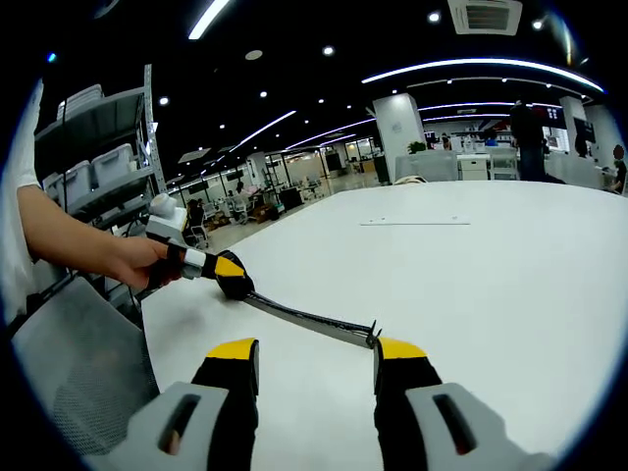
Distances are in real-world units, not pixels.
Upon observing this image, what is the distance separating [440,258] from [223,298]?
404 millimetres

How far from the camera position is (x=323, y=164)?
5028mm

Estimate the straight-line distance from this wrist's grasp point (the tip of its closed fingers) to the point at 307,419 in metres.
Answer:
0.090

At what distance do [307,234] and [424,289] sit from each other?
0.420 metres

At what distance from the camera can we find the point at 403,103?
4165 mm

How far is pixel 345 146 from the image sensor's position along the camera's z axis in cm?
511.1

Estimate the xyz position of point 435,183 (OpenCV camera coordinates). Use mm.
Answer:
(570, -284, 856)

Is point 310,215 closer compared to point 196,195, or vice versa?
point 310,215

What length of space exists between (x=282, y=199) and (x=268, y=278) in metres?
4.539

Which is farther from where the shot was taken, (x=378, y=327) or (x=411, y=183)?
(x=411, y=183)

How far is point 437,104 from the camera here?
4.374 m

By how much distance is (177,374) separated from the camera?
0.625 ft

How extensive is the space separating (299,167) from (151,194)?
14.053 ft

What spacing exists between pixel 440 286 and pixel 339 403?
198mm

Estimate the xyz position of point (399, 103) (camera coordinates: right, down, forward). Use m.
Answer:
(2.170, -3.653, 4.216)

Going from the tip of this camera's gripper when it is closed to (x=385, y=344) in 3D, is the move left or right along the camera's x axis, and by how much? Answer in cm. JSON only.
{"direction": "right", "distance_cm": 2.9}

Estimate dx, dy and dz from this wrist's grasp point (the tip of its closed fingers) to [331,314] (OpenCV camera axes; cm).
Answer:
(1.5, 3.2, 13.6)

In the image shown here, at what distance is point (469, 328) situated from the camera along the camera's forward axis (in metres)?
0.162

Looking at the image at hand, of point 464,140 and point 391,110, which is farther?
point 391,110

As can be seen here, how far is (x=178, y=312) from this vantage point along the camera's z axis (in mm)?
351

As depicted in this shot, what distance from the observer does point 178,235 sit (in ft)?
0.930

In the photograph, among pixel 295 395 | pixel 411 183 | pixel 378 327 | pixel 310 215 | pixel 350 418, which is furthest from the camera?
pixel 411 183

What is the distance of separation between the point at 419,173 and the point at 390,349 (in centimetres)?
127.9

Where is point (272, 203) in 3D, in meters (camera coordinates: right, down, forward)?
(-1.073, -0.943, 4.838)

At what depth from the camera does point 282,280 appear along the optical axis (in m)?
0.385

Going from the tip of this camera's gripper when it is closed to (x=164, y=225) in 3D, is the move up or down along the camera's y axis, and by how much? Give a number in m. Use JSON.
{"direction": "up", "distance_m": 0.090}

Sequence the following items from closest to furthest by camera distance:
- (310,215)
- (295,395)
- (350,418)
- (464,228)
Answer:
(350,418) → (295,395) → (464,228) → (310,215)
